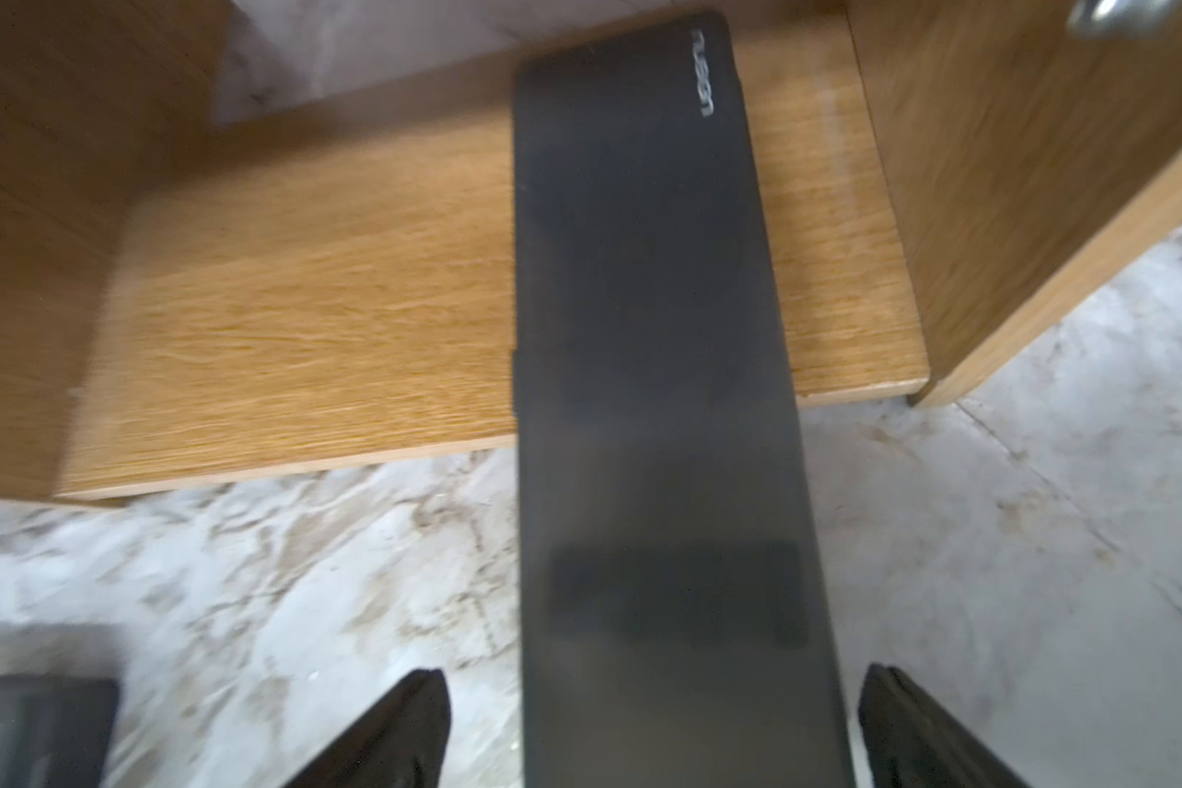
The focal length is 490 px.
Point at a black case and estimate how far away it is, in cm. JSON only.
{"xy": [684, 724], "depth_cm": 10.1}
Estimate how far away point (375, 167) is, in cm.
18.9
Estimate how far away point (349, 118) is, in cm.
19.9
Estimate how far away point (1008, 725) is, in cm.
12.6
